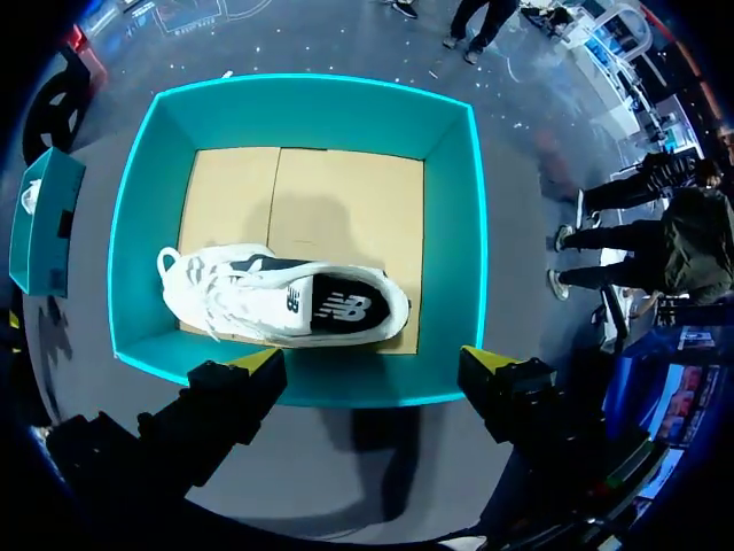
Depth of the white shoe seen at [281, 302] from the viewer?
1) 20 cm
2) 5 cm
3) 10 cm
Answer:
1
The point at [387, 466] is how far from the white shoe seen at [281, 302]?
1) 18 cm
2) 34 cm
3) 9 cm
Answer:
2
Taking depth into account, what's the distance between the point at [369, 208] and the point at [392, 351]?
1) 40 cm
2) 20 cm
3) 10 cm
4) 5 cm
Answer:
2
From the camera, how far is the point at [387, 466]?
1) 15 cm
2) 31 cm
Answer:
2
Which of the point at [354, 210] and the point at [556, 276] is at the greater distance from the camera?
1) the point at [354, 210]
2) the point at [556, 276]
Answer:
2
Q: distance between the point at [354, 210] and the point at [556, 276]?
1) 648 cm
2) 163 cm
3) 325 cm
Answer:
2
